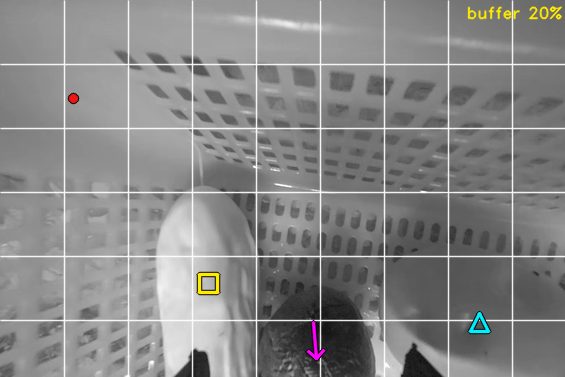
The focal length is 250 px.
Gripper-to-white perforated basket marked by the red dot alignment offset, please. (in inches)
left: 3.0 in / up: 3.3 in

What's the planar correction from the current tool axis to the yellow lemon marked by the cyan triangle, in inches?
right: 2.8 in / up: 0.2 in

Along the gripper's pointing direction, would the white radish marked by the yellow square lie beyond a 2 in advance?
no

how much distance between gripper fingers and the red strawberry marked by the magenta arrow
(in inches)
0.6 in

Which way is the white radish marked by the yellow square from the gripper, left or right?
left

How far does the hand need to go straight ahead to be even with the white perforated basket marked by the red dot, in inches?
1.2 in

